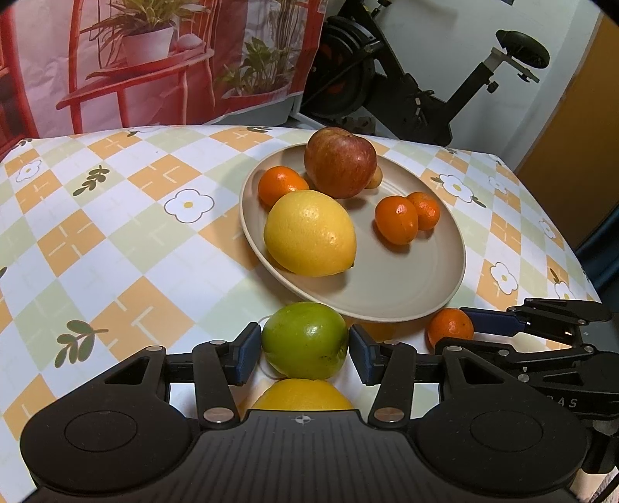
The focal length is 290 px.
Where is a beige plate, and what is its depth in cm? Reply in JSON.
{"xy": [405, 283], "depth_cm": 22.0}
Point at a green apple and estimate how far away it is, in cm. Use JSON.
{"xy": [306, 336], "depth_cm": 13.8}
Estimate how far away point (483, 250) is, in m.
0.27
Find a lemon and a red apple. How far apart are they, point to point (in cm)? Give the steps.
Lemon: pixel (310, 236), depth ≈ 17.2 cm
Red apple: pixel (340, 159), depth ≈ 22.1 cm
Difference across the image ≈ 7.1 cm
Depth difference = 22.1 - 17.2 = 4.9 cm
Total distance = √(difference across the image² + depth difference²) = √(7.1² + 4.9²) = 8.6 cm
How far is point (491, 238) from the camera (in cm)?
29.0
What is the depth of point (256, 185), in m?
0.23
